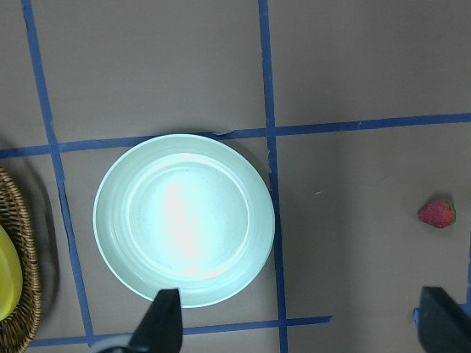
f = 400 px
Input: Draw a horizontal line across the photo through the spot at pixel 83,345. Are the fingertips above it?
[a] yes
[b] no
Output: [a] yes
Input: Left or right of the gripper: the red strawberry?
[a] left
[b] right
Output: [b] right
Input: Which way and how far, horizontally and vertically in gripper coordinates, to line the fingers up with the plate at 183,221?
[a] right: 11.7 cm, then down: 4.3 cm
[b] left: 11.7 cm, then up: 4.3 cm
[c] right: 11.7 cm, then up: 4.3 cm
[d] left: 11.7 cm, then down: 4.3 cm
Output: [d] left: 11.7 cm, then down: 4.3 cm
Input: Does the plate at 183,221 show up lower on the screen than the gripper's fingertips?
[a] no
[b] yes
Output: [a] no
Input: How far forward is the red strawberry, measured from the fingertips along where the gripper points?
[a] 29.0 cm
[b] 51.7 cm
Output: [a] 29.0 cm
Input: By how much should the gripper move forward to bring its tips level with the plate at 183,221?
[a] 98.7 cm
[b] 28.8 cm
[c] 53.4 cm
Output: [b] 28.8 cm
